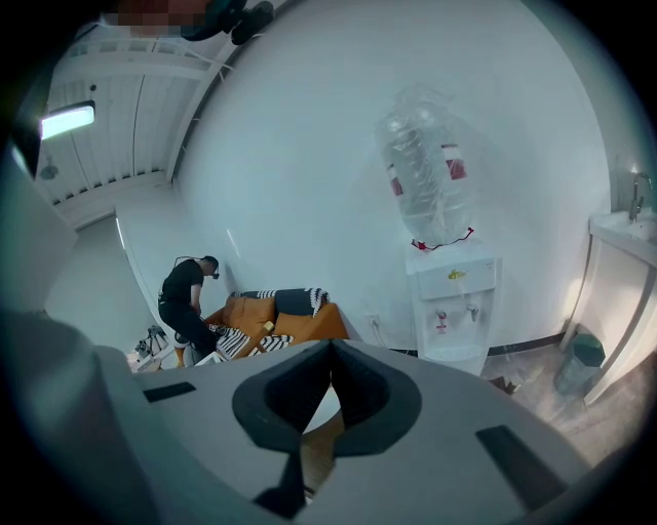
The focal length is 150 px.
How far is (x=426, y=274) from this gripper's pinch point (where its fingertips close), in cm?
41.8

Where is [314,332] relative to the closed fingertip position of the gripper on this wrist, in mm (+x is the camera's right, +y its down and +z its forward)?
(-88, 340, 729)

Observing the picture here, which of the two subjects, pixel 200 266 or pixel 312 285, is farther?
pixel 200 266

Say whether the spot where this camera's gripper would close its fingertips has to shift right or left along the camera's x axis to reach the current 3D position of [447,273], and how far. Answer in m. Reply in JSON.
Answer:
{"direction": "right", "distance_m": 0.339}

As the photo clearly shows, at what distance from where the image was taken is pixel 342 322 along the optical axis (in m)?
1.079

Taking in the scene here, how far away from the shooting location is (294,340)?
0.775 meters

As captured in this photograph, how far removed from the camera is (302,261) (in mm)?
1048

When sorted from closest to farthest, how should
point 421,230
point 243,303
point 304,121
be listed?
1. point 421,230
2. point 304,121
3. point 243,303

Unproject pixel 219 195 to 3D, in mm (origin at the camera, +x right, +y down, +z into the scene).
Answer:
(-1105, -677, 1258)

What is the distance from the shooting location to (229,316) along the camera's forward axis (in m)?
1.537

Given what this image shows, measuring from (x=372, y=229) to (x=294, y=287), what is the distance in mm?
762

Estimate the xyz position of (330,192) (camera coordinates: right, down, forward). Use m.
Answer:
(-0.007, -0.376, 0.769)

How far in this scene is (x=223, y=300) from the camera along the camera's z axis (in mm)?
2051

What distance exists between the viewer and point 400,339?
901 mm

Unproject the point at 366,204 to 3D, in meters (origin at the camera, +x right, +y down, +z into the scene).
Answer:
(0.171, -0.285, 0.706)

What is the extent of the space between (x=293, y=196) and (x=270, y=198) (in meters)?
0.207

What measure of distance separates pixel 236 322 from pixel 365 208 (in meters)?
1.604

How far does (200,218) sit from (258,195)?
52.50 inches

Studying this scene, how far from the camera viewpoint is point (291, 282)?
46.77 inches

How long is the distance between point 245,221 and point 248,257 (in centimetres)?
34.4

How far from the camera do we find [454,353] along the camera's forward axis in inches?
18.42

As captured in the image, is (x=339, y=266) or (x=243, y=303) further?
(x=243, y=303)

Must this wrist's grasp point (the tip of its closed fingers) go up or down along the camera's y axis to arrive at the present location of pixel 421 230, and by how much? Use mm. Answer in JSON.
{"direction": "up", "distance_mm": 160}

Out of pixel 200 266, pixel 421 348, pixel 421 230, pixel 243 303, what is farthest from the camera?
pixel 243 303

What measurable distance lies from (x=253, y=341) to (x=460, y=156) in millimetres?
843

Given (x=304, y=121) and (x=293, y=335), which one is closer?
(x=304, y=121)

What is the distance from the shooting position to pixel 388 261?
76.2cm
